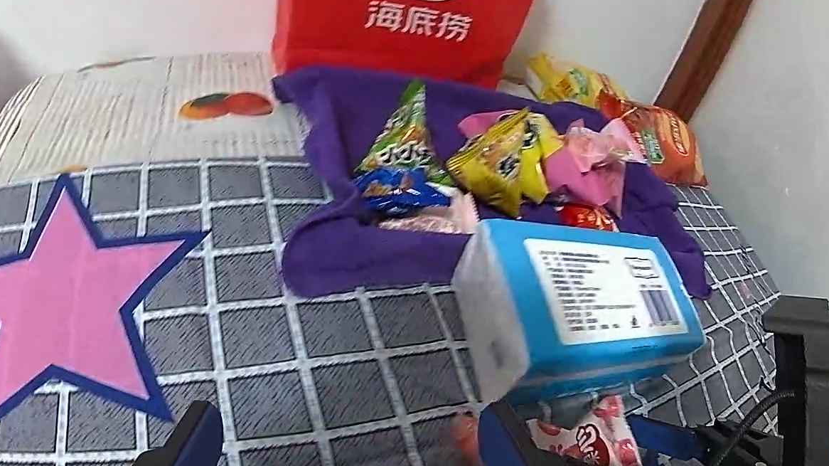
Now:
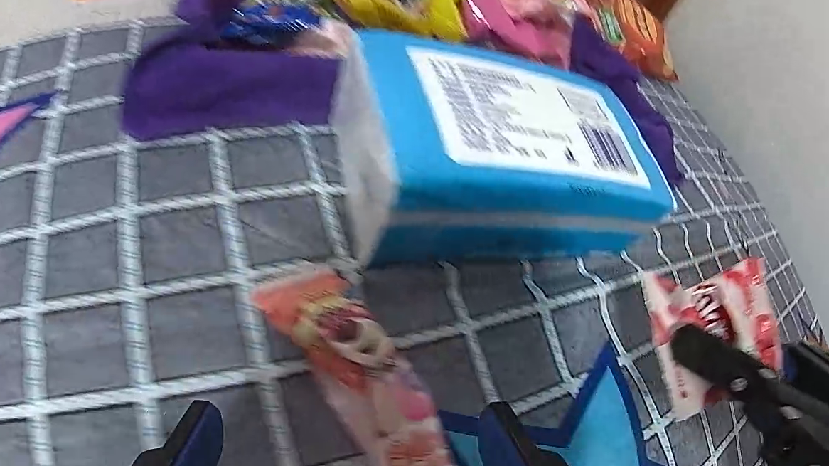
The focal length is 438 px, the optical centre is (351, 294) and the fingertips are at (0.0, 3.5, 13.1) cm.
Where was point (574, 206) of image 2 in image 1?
[635, 358]
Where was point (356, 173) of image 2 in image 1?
[483, 339]
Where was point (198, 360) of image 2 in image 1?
out of view
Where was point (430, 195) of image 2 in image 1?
[545, 368]
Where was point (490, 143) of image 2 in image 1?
[584, 323]
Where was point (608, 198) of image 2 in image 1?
[658, 348]
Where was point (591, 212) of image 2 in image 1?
[646, 358]
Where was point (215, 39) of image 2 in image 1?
[363, 214]
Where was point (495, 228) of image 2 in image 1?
[581, 379]
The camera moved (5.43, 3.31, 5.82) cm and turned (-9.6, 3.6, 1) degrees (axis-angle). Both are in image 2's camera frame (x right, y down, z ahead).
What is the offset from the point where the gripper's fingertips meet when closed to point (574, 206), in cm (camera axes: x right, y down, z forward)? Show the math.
Match in image 1: (635, 358)
Lens distortion: too large to triangulate
Estimated depth ~ 16.0 cm
Right of the camera ~ 9.2 cm
Down from the camera ~ -3.6 cm
Offset = (right, down, depth) - fingertips = (9.2, -3.6, 16.0) - (0.0, 3.5, 13.1) = (9.2, -7.1, 2.9) cm
Would closing now pinch that exact spot? no
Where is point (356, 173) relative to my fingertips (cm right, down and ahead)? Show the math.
Match in image 1: (483, 339)
Lens distortion: small
With the camera's turn undone = (483, 339) rotated by (9.6, -3.6, -1) degrees = (453, 263)
Parallax in x = 453 - 356 = 97 px
Pixels from centre = 453 - 351 = 102 px
Depth = (focal length * move right - pixels from centre * move ahead) / parallax = (438 * 5.43 - 102 * 5.82) / 97 = (2378.34 - 593.64) / 97 = 1784.7 / 97 = 18.4 cm
Right of the camera = (x - centre x) * depth / focal length = (356 - 351) * 18.4 / 438 = 0.2 cm
Down from the camera = (y - centre y) * depth / focal length = (173 - 294) * 18.4 / 438 = -5.1 cm
Offset = (right, down, depth) - fingertips = (0.2, -5.1, 18.4) - (0.0, 3.5, 13.1) = (0.2, -8.6, 5.3) cm
Would closing now pinch that exact spot? no
